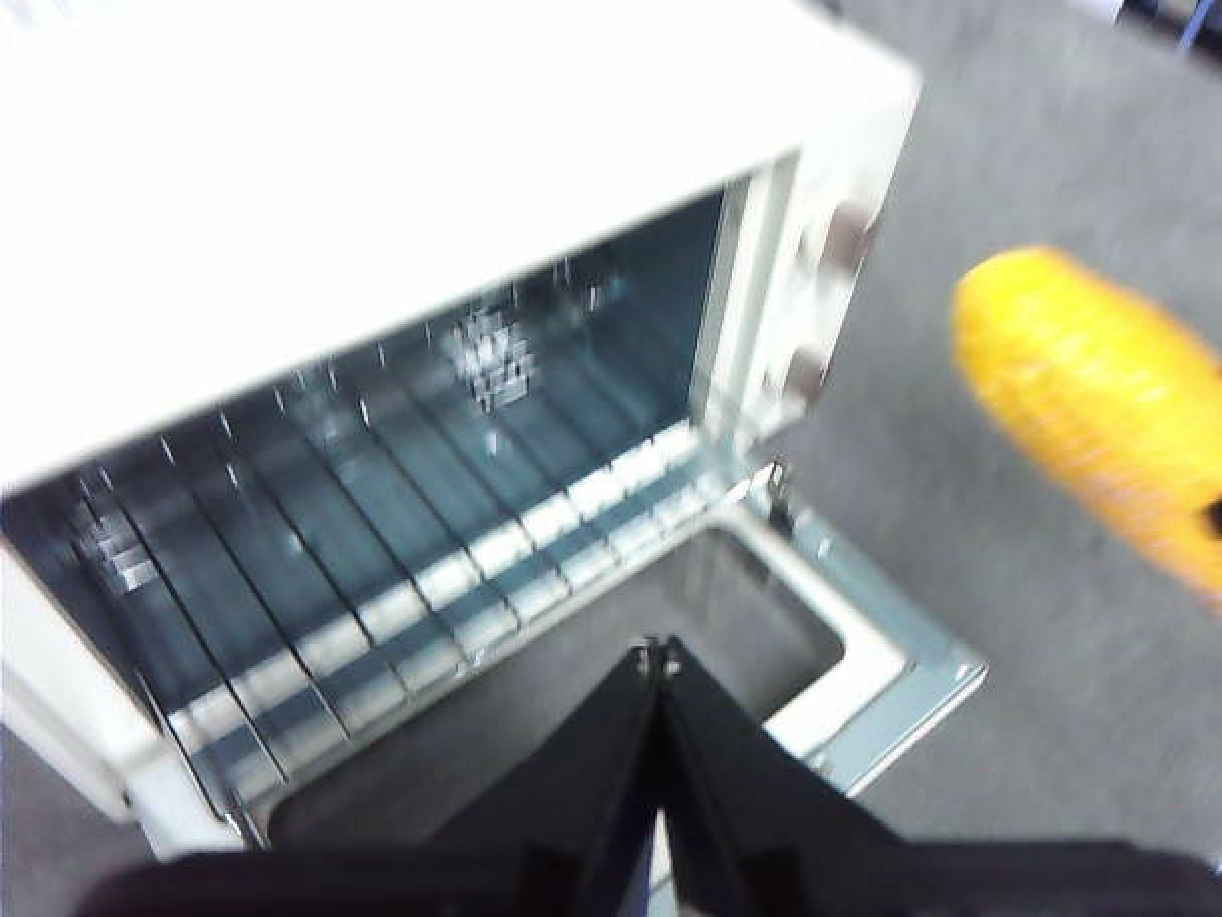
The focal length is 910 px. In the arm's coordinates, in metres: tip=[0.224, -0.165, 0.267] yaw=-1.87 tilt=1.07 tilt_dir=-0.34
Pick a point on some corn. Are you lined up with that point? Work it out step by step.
Corn: at (1126, 433)
Spot straight below the gripper: below the picture
Gap right in the picture ≈ 0.115 m
Gap up in the picture ≈ 0.095 m
Picture right, in the arm's axes = (cos(yaw), sin(yaw)) = (cos(-1.87), sin(-1.87)) = (-0.295, -0.956)
Picture up, in the arm's axes = (-sin(yaw), cos(yaw)) = (0.956, -0.295)
Move = gap right × picture right + gap up × picture up = 0.115 × (-0.295, -0.956) + 0.095 × (0.956, -0.295) = (0.057, -0.138) m
Target = tip + move = (0.224, -0.165) + (0.057, -0.138) = (0.281, -0.303) m
Length of the move = √(0.057² + (-0.138)²) = 0.149 m
Lined up (within 0.02 m)? 0.149 ≥ 0.02, so no
